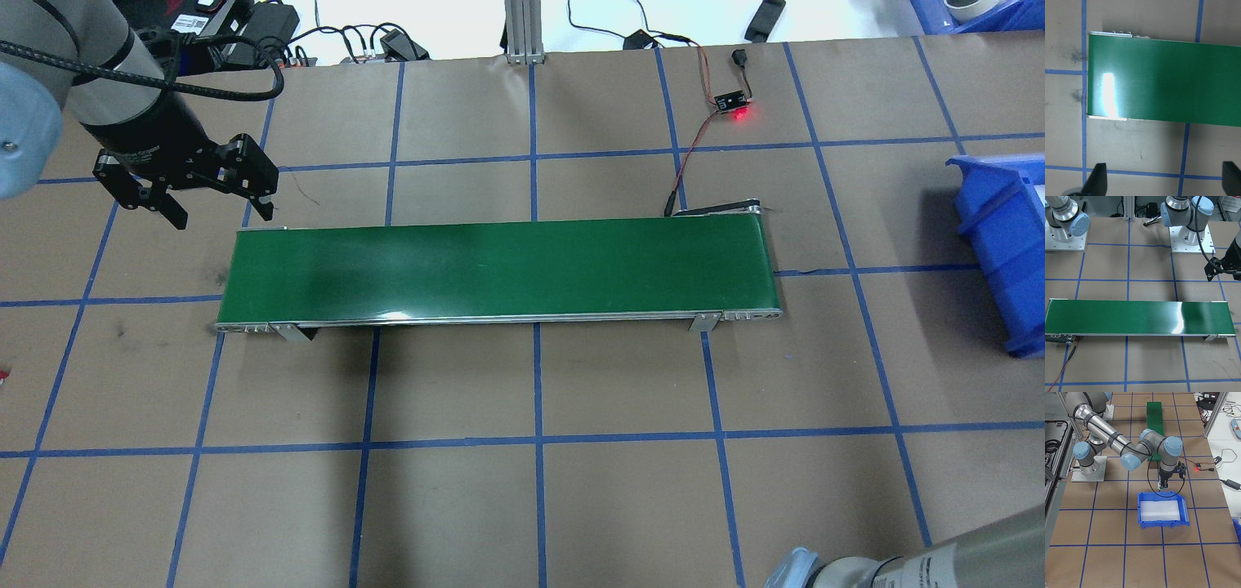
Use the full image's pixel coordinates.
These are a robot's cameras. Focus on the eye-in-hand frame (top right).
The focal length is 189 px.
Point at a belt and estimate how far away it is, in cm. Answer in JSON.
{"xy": [1180, 81], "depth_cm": 35.5}
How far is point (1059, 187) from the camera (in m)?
0.471
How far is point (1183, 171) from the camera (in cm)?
46.0
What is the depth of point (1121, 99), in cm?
36.1
